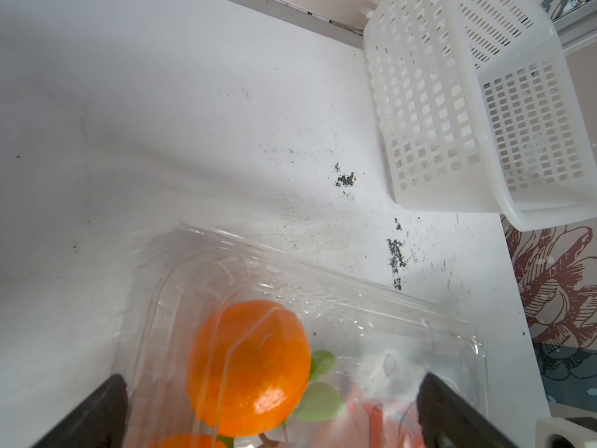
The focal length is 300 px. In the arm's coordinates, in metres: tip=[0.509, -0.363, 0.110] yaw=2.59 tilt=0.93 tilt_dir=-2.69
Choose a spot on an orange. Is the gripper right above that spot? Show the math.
Orange: at (259, 390)
Where the gripper would land: (176, 354)
Gap right in the picture ~ 0.019 m
Gap up in the picture ~ -0.010 m
Picture right, in the arm's axes = (cos(yaw), sin(yaw)) = (cos(2.59), sin(2.59)) = (-0.852, 0.524)
Picture up, in the arm's axes = (-sin(yaw), cos(yaw)) = (-0.524, -0.852)
Move = gap right * picture right + gap up * picture up = 0.019 * (-0.852, 0.524) + (-0.010) * (-0.524, -0.852) = (-0.011, 0.018) m
Goal = tip + move = (0.509, -0.363) + (-0.011, 0.018) = (0.498, -0.345) m
Length of the move = sqrt((-0.011)**2 + 0.018**2) = 0.021 m
Lined up (within 0.02 m)? 0.021 >= 0.02, so no
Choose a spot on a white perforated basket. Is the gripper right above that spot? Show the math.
White perforated basket: at (487, 142)
Where the gripper would land: (176, 354)
Gap right in the picture ~ 0.165 m
Gap up in the picture ~ 0.123 m
Picture right, in the arm's axes = (cos(yaw), sin(yaw)) = (cos(2.59), sin(2.59)) = (-0.852, 0.524)
Picture up, in the arm's axes = (-sin(yaw), cos(yaw)) = (-0.524, -0.852)
Move = gap right * picture right + gap up * picture up = 0.165 * (-0.852, 0.524) + 0.123 * (-0.524, -0.852) = (-0.205, -0.018) m
Goal = tip + move = (0.509, -0.363) + (-0.205, -0.018) = (0.304, -0.381) m
Length of the move = sqrt((-0.205)**2 + (-0.018)**2) = 0.206 m
Lined up (within 0.02 m)? 0.206 >= 0.02, so no
